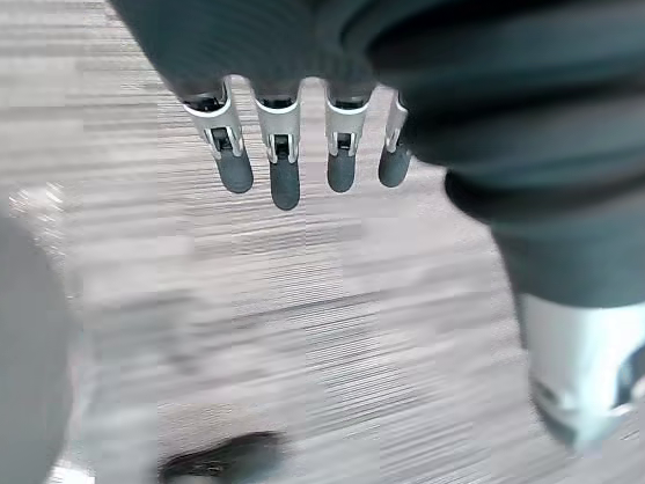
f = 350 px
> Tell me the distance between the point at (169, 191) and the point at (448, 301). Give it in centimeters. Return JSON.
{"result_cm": 50.8}
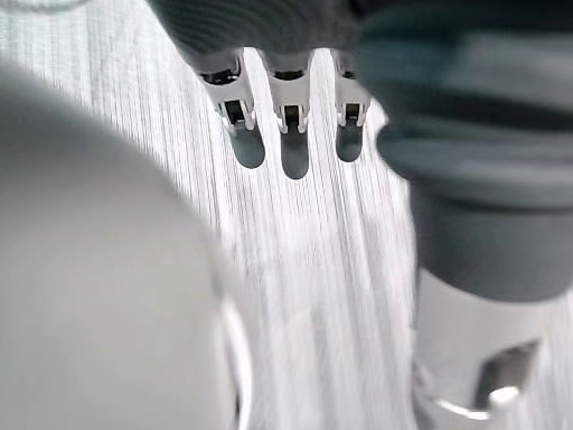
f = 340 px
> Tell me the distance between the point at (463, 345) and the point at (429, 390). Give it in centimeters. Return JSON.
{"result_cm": 2.5}
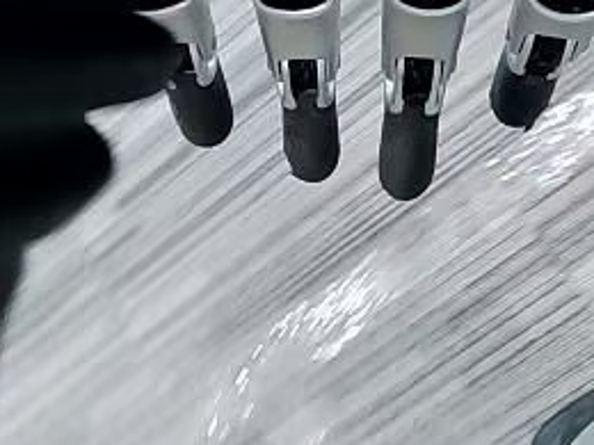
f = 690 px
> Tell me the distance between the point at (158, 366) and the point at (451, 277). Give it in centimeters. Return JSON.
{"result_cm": 29.1}
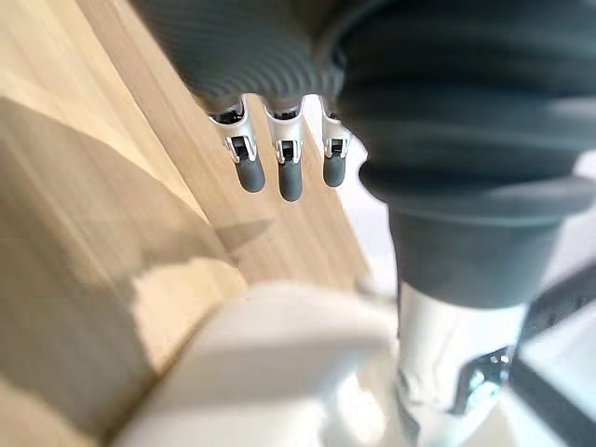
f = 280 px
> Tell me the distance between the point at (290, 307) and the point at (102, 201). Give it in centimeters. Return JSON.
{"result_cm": 8.8}
